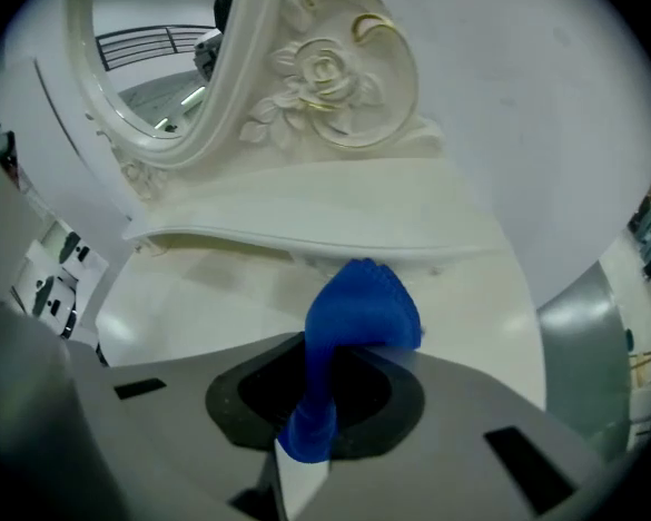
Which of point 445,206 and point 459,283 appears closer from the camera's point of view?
point 445,206

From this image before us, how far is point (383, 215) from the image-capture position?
12.3cm

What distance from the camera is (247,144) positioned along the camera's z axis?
0.189 m

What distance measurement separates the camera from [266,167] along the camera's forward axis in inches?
8.58

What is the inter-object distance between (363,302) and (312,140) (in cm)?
18.8

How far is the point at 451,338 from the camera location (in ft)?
0.461

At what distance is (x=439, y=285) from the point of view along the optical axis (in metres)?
0.172

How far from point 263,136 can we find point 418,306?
0.277 metres

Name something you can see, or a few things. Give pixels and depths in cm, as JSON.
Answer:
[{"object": "blue cloth", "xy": [358, 312], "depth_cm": 9.9}]

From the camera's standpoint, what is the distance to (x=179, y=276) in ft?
0.877

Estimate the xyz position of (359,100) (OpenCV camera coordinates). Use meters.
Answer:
(0.035, -0.153, 0.123)

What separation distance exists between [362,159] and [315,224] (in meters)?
0.118

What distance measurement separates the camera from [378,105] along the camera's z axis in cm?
12.3

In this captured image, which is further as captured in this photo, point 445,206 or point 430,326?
point 430,326

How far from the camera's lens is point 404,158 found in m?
0.165

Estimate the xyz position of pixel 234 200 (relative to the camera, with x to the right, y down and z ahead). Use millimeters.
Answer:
(-114, -75, 187)

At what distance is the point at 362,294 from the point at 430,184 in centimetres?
12.7

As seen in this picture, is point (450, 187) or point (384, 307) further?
point (450, 187)
